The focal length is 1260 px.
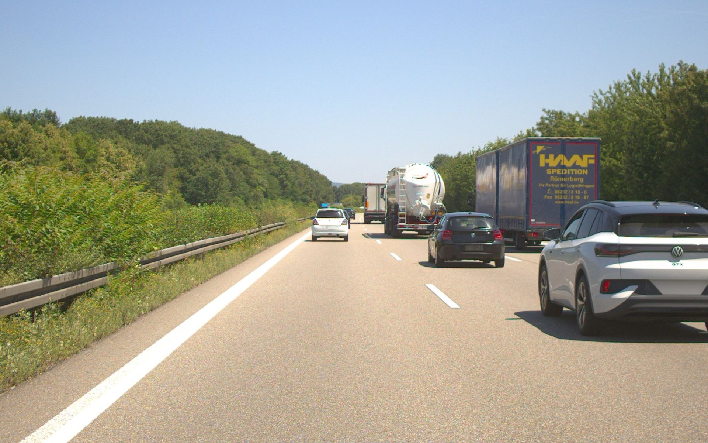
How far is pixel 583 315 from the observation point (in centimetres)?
1660

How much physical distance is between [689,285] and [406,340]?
11.0 feet

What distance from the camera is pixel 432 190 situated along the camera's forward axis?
6240cm

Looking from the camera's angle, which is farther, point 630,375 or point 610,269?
point 610,269

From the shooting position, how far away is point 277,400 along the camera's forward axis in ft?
32.8

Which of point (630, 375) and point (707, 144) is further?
point (707, 144)

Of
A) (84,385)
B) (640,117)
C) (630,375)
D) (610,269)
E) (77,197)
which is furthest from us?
(640,117)

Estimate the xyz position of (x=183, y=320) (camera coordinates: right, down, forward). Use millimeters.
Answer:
(-2244, 1372, 16871)

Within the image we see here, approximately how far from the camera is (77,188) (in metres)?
16.4

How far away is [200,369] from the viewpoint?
11.9 m

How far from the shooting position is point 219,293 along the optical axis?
22.3 meters

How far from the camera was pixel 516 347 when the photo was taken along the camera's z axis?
13.8 meters

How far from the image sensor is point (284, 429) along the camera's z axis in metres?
8.78

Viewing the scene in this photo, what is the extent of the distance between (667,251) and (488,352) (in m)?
2.14

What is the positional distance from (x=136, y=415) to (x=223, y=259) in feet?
72.6

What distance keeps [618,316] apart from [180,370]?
15.9ft

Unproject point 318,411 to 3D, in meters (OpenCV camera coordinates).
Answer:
(-0.25, 1.44, 9.47)

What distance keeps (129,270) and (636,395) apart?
984 centimetres

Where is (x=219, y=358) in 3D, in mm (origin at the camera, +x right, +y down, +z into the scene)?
(-1329, 1414, 12700)

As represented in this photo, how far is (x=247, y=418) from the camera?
9206 mm

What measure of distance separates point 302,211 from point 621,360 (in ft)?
220

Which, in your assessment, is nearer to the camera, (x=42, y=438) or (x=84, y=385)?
(x=42, y=438)

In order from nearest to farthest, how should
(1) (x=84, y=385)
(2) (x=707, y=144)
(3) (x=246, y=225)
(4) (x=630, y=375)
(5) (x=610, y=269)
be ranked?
(1) (x=84, y=385)
(4) (x=630, y=375)
(5) (x=610, y=269)
(3) (x=246, y=225)
(2) (x=707, y=144)
